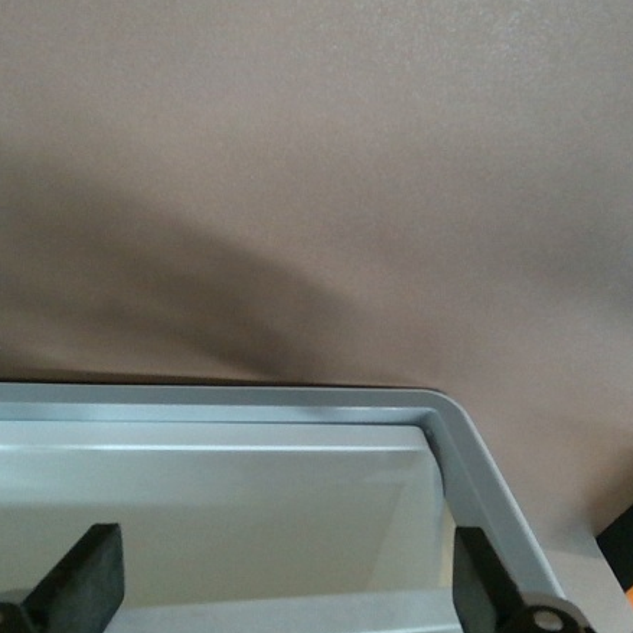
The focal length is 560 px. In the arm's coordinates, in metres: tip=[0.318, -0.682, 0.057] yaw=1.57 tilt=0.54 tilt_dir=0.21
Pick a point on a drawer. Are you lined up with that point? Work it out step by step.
Drawer: at (149, 498)
Where the gripper would land: (289, 557)
Error right in the image ≈ -0.047 m
Error up in the image ≈ -0.008 m (measured in the arm's xy plane; from this camera angle, the point appears above the landing spot)
Image right, in the arm's axes = (cos(yaw), sin(yaw)) = (cos(1.57), sin(1.57)) = (0.001, 1.000)
Image up, in the arm's axes = (-sin(yaw), cos(yaw)) = (-1.000, 0.001)
Move = error right × image right + error up × image up = -0.047 × (0.001, 1.000) + (-0.008) × (-1.000, 0.001) = (0.008, -0.047) m
Target = tip + move = (0.318, -0.682) + (0.008, -0.047) = (0.326, -0.729) m
Length of the move = √(0.008² + (-0.047)²) = 0.048 m
Lined up (within 0.02 m)? 0.048 ≥ 0.02, so no
